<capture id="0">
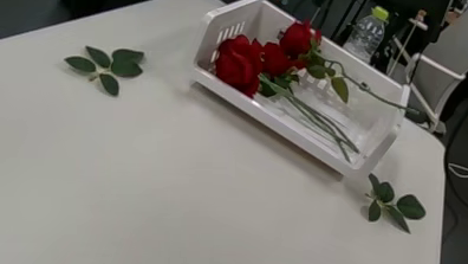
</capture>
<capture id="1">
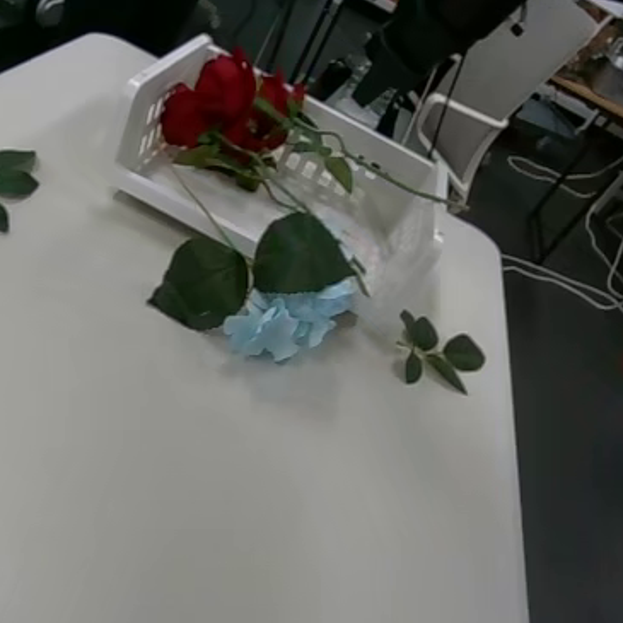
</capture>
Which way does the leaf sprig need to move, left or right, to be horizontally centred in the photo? Right
